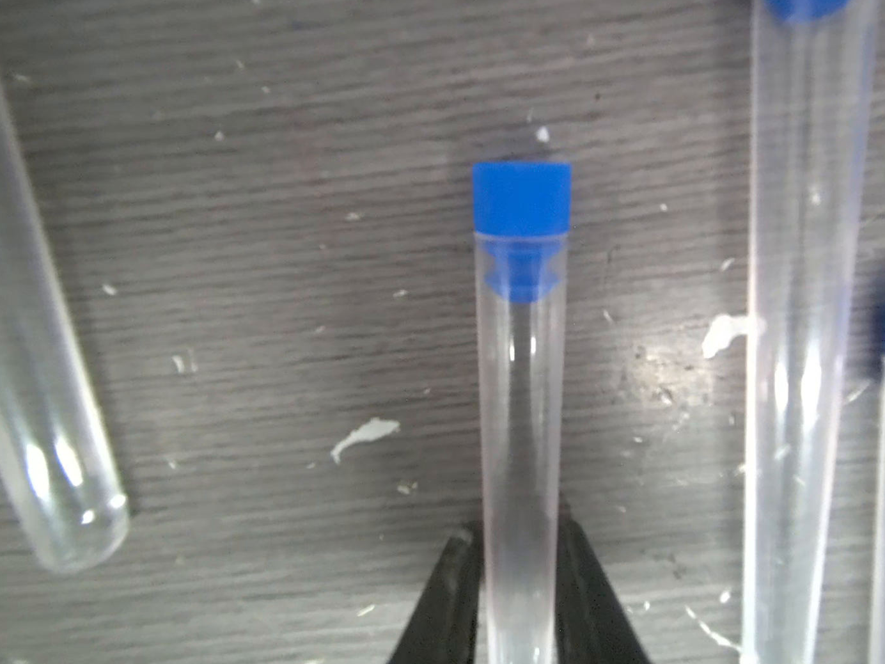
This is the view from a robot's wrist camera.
Operator: Lateral offset direction of the test tube near (6,338) relative to the TCP: left or right?
Robot: left
Operator: In the gripper's frame, what's the up/down move from the current aim to the test tube near (6,338)?
Robot: up 4.7 centimeters
Operator: Report the distance the test tube near (6,338) lies ahead of the fingertips along the gripper's heading.
Robot: 0.7 centimeters
